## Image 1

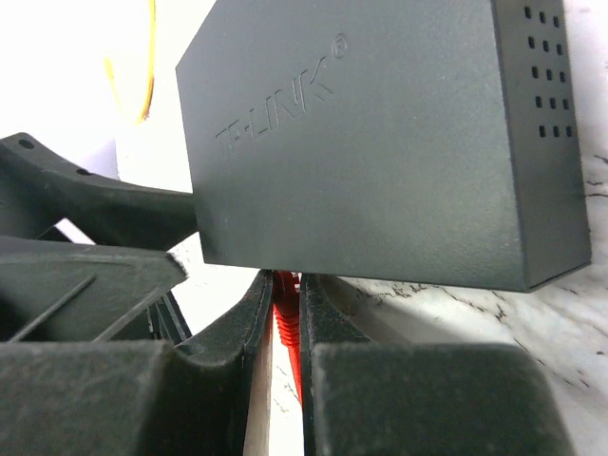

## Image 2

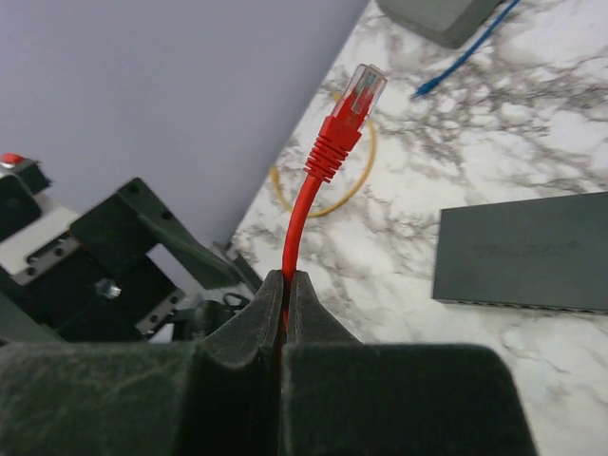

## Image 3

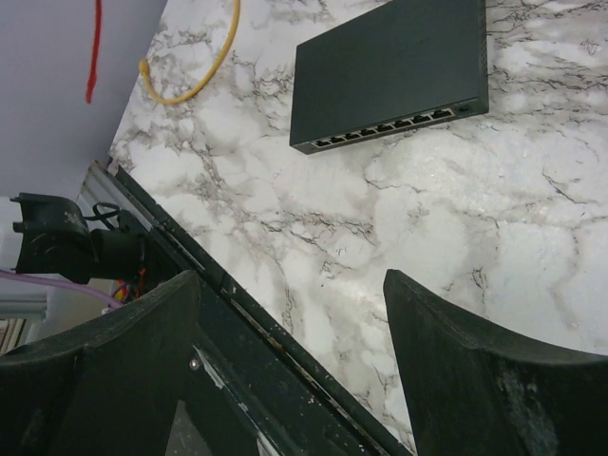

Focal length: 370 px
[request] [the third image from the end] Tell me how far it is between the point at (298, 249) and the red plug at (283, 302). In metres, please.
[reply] Around 0.042 meters.
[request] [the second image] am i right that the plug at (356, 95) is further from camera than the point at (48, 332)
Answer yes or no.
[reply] No.
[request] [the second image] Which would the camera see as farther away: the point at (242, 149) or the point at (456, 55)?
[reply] The point at (242, 149).
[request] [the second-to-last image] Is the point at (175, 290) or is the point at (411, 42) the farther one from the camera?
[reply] The point at (411, 42).
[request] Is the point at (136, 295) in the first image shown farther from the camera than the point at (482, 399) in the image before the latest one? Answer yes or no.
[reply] Yes.
